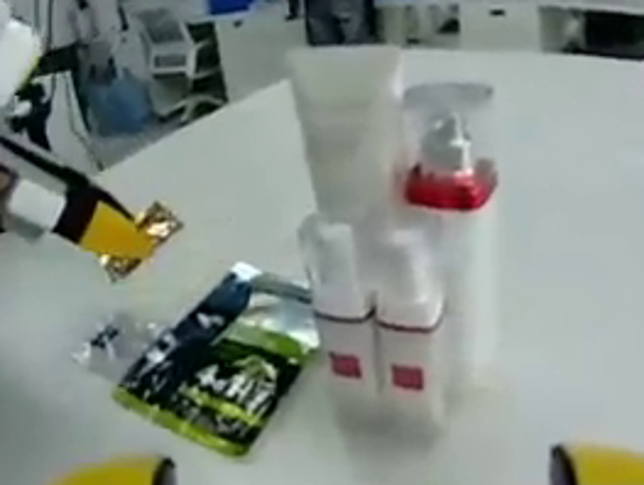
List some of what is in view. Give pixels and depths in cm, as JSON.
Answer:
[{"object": "green sachet", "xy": [216, 371], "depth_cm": 31.8}, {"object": "bottles", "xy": [393, 258], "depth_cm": 20.6}]

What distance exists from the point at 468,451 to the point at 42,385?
0.29 meters

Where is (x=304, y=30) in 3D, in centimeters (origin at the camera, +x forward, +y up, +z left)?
(251.2, 109.7, 10.2)

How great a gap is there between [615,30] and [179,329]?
306.9 centimetres

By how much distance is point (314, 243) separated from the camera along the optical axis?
0.22 metres

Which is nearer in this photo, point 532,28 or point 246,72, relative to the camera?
point 532,28

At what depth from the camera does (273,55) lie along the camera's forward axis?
9.387 feet

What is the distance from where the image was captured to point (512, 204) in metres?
0.45

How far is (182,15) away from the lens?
3164 mm

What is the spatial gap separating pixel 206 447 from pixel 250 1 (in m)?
3.33

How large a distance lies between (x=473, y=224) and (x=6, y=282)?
0.48m

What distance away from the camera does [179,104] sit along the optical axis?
352.7cm

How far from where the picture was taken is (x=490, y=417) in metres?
0.26

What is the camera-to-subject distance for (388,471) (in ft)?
0.79

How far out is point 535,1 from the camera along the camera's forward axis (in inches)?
79.50

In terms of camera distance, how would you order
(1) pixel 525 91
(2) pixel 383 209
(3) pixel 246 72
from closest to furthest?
(2) pixel 383 209
(1) pixel 525 91
(3) pixel 246 72

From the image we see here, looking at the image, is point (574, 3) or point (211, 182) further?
point (574, 3)

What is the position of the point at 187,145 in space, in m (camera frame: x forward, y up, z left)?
(0.750, 0.145, 0.205)
